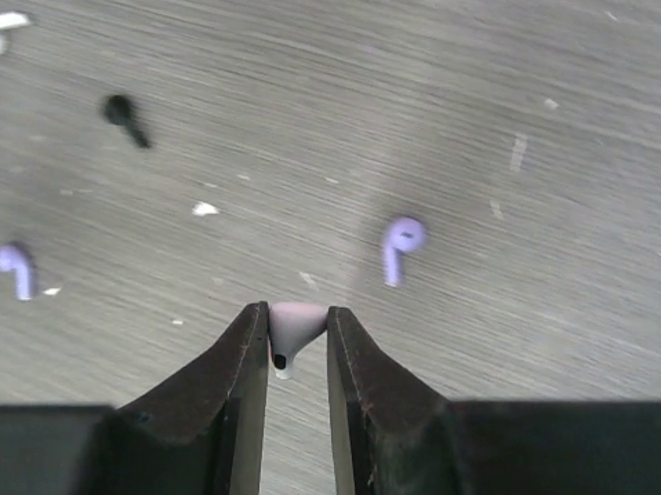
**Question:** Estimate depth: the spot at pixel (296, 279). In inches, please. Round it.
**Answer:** About 11 inches.

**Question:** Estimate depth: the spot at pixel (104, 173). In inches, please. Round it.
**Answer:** About 11 inches.

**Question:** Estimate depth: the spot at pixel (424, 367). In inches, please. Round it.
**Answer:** About 10 inches.

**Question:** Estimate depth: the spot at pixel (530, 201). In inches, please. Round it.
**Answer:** About 10 inches.

